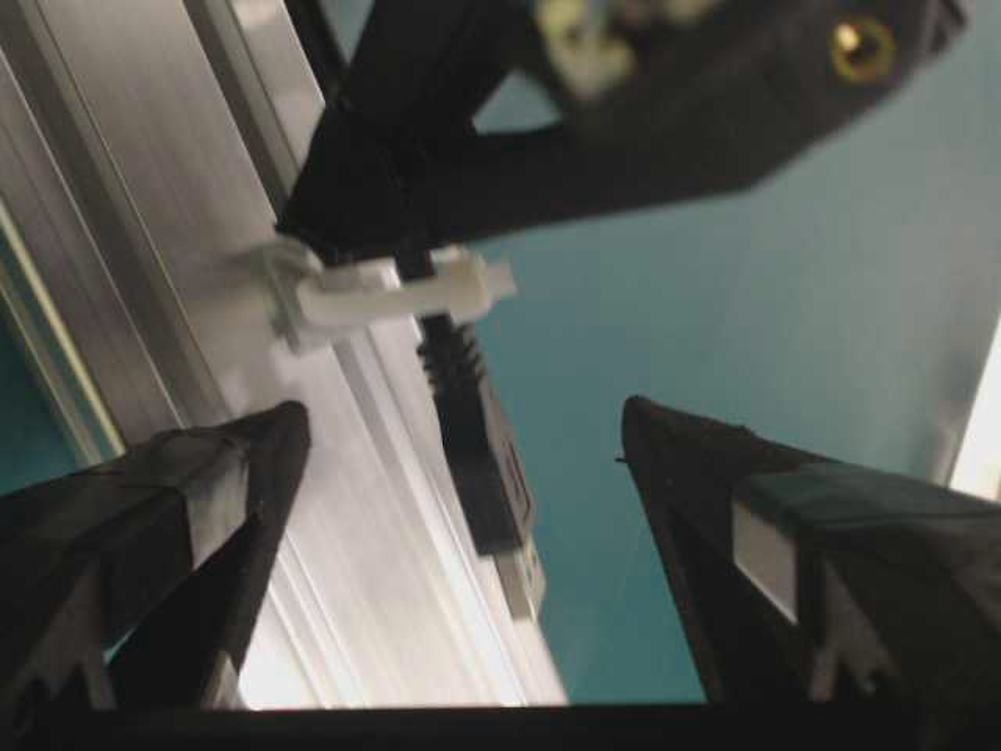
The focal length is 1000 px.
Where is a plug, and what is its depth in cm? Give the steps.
Pixel: (488, 477)
Opposite edges: (439, 318), (512, 553)
Span in the image = sqrt((512 - 439)^2 + (553 - 318)^2) = 246 px
Actual span ≈ 3.7 cm
Depth = focal length * actual span / span in the image = 1000 * 3.7 / 246 = 15.0 cm
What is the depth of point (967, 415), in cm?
36.4
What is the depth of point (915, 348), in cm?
34.1
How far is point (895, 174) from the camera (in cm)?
33.3
